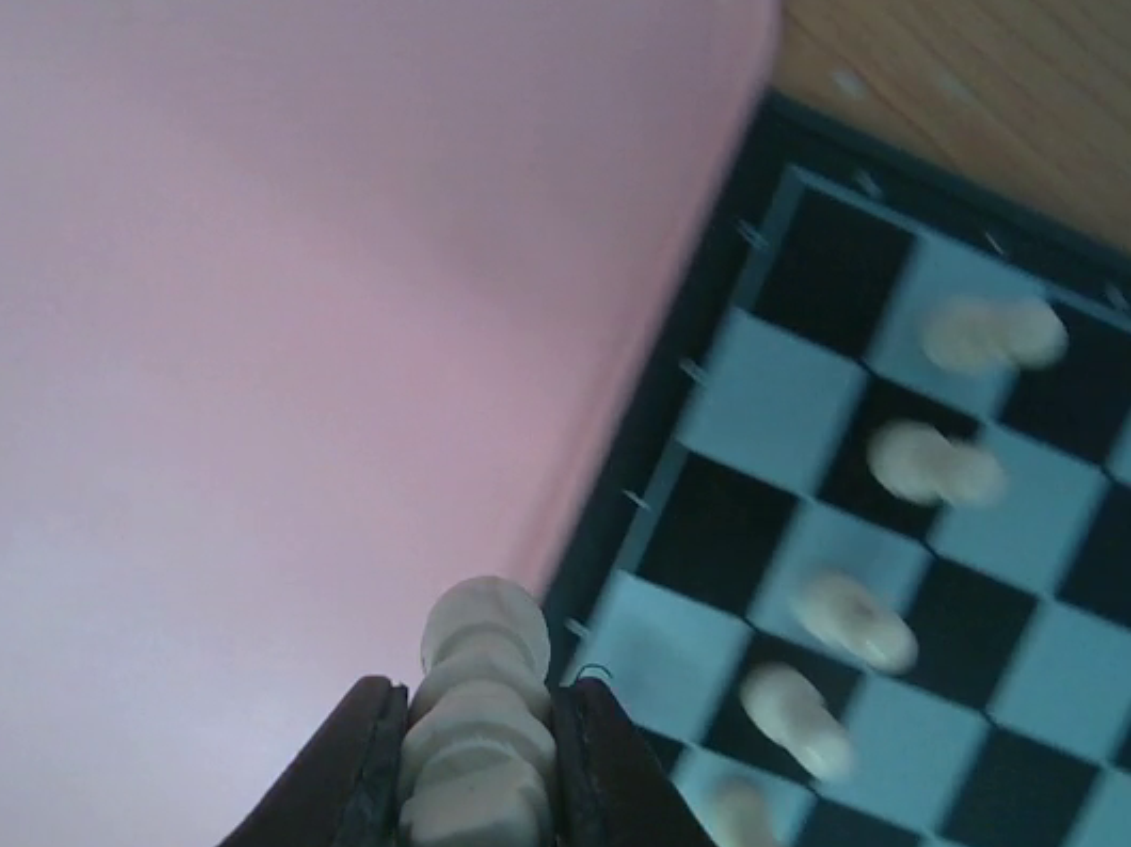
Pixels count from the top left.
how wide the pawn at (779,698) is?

Just about 13 millimetres.

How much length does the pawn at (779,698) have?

It measures roughly 31 millimetres.

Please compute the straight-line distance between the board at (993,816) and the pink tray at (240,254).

It comes to 222 millimetres.

